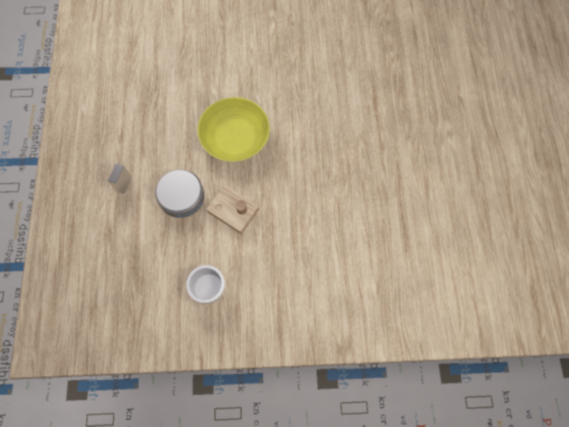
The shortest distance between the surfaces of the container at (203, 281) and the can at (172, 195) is 11 centimetres.
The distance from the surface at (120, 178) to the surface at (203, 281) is 24 centimetres.
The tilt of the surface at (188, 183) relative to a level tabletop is 0 deg.
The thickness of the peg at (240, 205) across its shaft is 2 centimetres.
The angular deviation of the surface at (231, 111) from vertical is 47 deg.
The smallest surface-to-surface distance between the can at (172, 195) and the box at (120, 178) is 6 centimetres.
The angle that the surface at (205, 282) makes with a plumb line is 90 deg.
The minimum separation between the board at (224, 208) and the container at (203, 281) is 8 centimetres.
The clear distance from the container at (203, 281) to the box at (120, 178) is 21 centimetres.
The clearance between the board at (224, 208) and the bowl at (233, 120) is 4 centimetres.
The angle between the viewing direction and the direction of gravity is 19 deg.
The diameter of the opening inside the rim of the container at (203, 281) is 5 centimetres.
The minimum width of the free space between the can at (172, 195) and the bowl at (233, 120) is 5 centimetres.
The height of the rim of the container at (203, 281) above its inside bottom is 4 centimetres.
